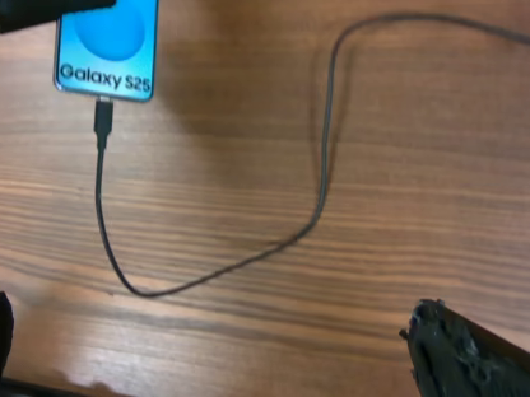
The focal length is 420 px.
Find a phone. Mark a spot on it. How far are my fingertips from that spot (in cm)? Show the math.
Where the fingertips would meet: pixel (210, 318), depth ~ 9.5 cm
Phone: pixel (106, 36), depth ~ 28.4 cm
Ahead = object depth - fingertip depth = 28.4 - 9.5 = 18.9 cm
Right of the fingertips ~ -7.2 cm
Down from the fingertips ~ -12.5 cm
Total distance = sqrt(ahead**2 + right**2 + down**2) = sqrt(18.9**2 + (-7.2)**2 + (-12.5)**2) = 23.8 cm
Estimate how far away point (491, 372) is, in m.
0.069
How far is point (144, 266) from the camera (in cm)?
40.7
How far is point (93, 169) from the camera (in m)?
0.424
